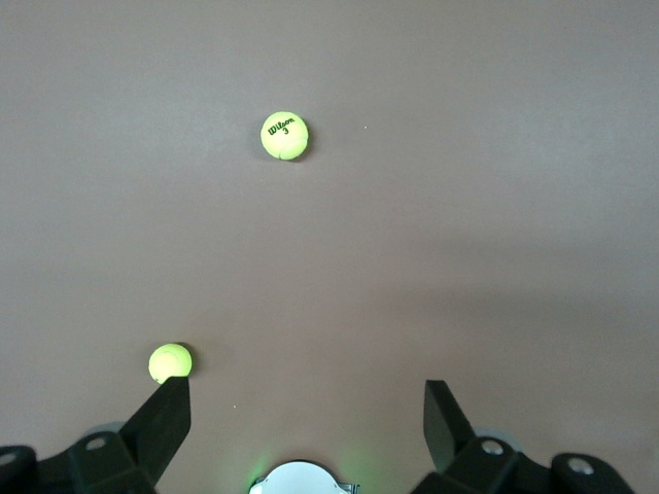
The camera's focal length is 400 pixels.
**Question:** camera to the surface at x=181, y=337 distance pls
A: 97.9 centimeters
B: 69.2 centimeters
**Answer:** B

**Question:** Depth of the surface at x=626, y=89 from the viewer?
A: 42.4 centimeters
B: 59.7 centimeters
**Answer:** B

**Question:** What's the camera's distance to the surface at x=234, y=345?
A: 97.6 centimeters
B: 69.2 centimeters
**Answer:** B

**Question:** What depth would a depth sensor at the camera report for the surface at x=227, y=257?
A: 230.5 centimeters
B: 123.6 centimeters
C: 66.3 centimeters
**Answer:** C

**Question:** If you stretched a string from the surface at x=181, y=337 straight to the surface at x=227, y=257, how long would it be?
A: 11.8 centimeters
B: 16.6 centimeters
**Answer:** B

**Question:** How far does the surface at x=306, y=328 sit from the surface at x=234, y=345?
A: 13.0 centimeters
B: 2.3 centimeters
C: 4.1 centimeters
D: 7.3 centimeters
**Answer:** A

**Question:** Q: distance between the surface at x=323, y=226 and the surface at x=58, y=298?
A: 47.8 centimeters
B: 31.4 centimeters
**Answer:** A

